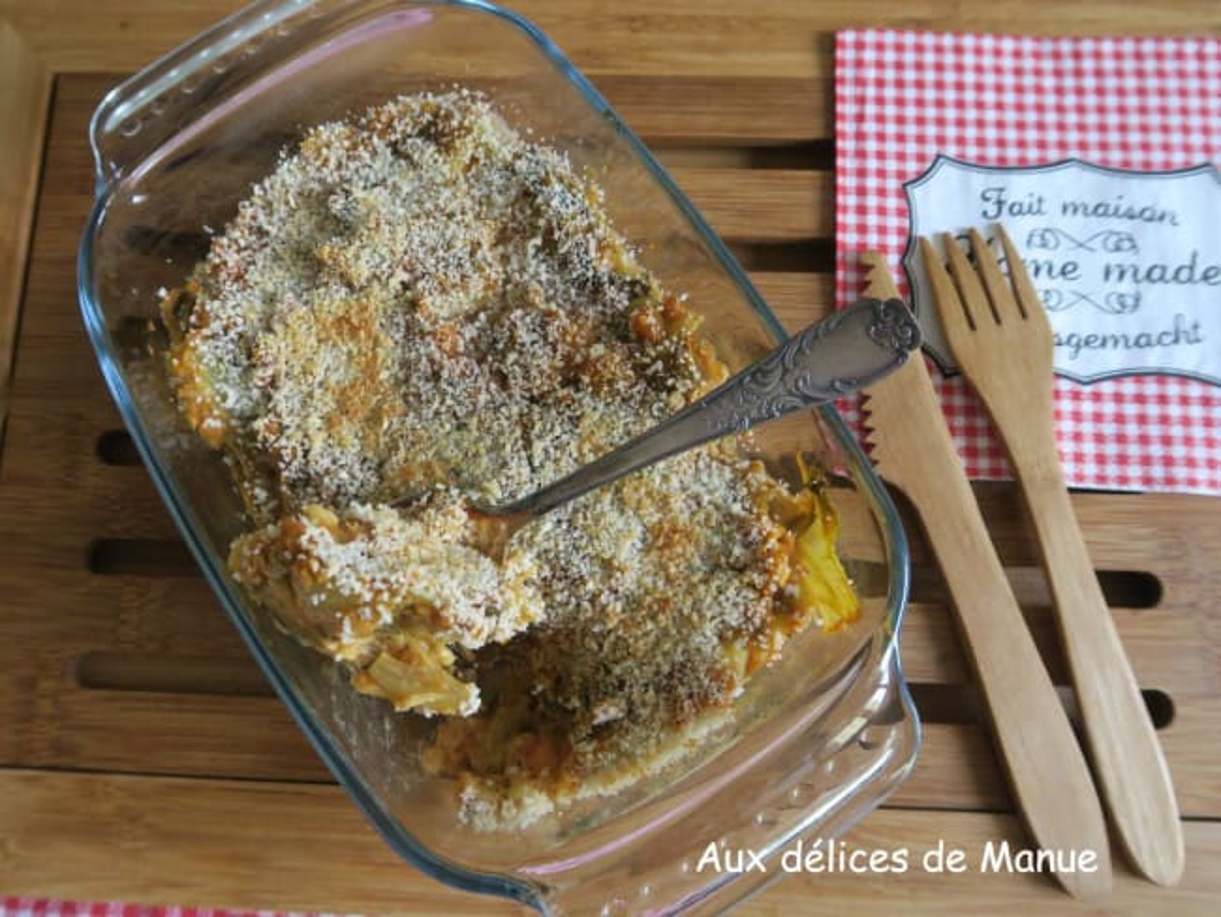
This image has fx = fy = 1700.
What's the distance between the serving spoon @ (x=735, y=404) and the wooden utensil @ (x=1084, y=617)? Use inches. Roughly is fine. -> Approx. 5 in.
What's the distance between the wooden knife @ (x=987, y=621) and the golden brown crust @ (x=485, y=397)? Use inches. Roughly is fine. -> Approx. 5 in.
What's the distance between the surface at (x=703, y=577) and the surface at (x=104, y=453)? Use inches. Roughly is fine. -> Approx. 7 in.
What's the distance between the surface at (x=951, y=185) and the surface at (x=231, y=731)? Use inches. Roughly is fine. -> Approx. 9 in.
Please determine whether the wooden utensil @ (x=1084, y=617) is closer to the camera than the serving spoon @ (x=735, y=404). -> No.
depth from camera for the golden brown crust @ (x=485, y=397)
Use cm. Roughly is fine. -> Approx. 41 cm.
